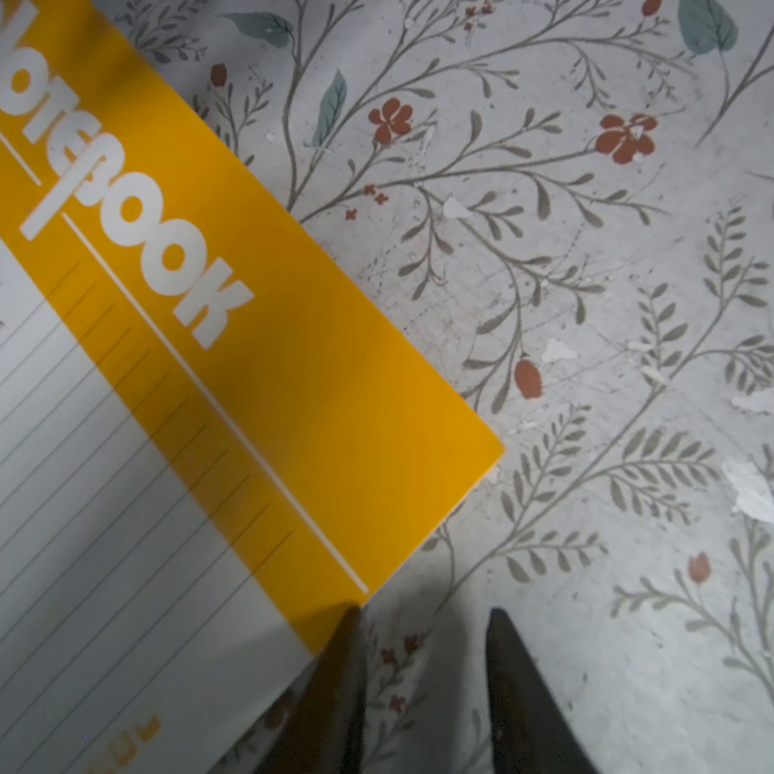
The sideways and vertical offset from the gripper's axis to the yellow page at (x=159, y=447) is 0.07 meters left and 0.02 meters up.
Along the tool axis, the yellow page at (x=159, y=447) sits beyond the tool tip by 0.04 meters.
